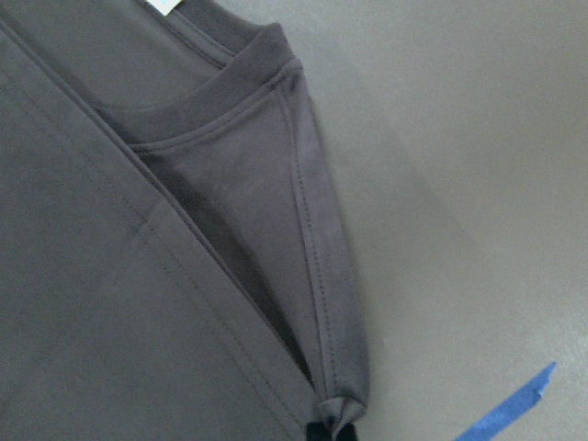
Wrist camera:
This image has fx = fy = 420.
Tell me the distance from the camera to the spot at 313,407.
17.4cm
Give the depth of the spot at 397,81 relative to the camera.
19.4cm
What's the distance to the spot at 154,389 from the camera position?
19.7cm
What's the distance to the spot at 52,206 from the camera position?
21.2cm
